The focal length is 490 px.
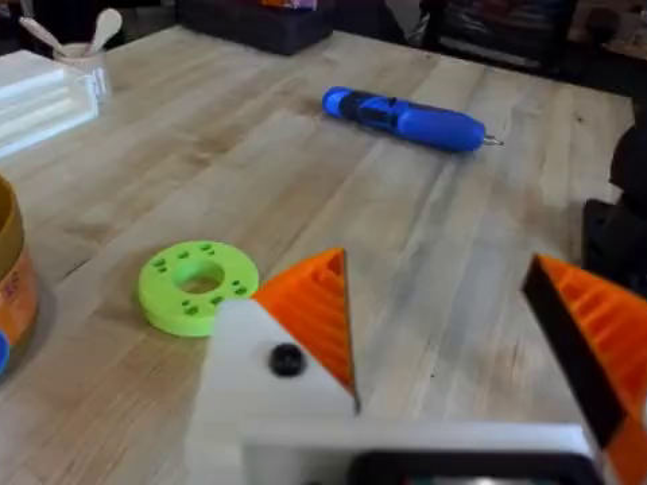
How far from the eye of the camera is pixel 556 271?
0.15 m

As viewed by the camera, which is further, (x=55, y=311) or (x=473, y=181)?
(x=473, y=181)

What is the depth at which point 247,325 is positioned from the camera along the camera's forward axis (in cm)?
12.3

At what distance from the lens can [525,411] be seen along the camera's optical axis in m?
0.33

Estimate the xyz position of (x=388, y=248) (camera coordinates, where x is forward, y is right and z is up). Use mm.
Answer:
(445, 59, -6)

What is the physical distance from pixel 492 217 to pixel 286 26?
0.48 metres

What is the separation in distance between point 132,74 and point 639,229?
2.117 ft

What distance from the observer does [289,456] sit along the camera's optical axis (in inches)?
3.56

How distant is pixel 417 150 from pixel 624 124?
1.164 feet

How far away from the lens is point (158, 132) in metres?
0.57

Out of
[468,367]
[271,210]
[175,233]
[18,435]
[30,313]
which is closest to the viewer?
[18,435]

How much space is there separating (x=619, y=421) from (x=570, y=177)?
0.54 meters

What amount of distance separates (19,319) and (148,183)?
0.22m

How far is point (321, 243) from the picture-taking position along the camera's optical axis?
440 millimetres

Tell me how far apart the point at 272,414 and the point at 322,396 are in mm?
11

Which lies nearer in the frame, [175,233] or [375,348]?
[375,348]

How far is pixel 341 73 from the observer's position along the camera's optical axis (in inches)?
30.64

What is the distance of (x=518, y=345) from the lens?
36.9 cm

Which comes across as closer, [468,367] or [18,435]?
[18,435]

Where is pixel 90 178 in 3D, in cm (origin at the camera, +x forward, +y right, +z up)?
(48.8, -23.2, 6.4)

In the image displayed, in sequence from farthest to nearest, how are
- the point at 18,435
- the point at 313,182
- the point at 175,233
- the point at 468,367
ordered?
the point at 313,182
the point at 175,233
the point at 468,367
the point at 18,435

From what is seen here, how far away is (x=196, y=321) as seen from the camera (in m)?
0.33

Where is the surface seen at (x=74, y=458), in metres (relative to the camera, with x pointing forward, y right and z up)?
(0.271, -0.139, -0.121)
